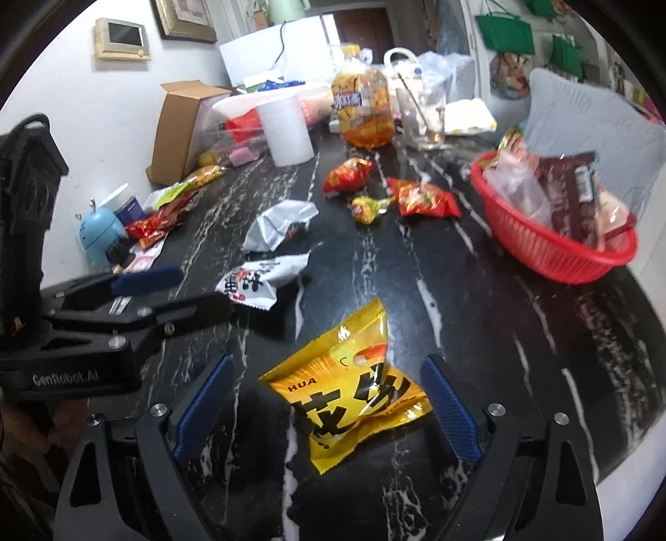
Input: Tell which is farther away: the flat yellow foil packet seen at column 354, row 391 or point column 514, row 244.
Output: point column 514, row 244
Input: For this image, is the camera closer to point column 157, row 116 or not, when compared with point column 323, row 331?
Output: no
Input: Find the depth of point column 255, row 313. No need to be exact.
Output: 200 millimetres
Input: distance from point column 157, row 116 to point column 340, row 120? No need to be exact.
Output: 542 millimetres
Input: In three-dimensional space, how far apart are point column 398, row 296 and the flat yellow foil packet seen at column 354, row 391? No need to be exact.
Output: 94 millimetres
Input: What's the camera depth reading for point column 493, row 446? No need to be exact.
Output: 49 millimetres
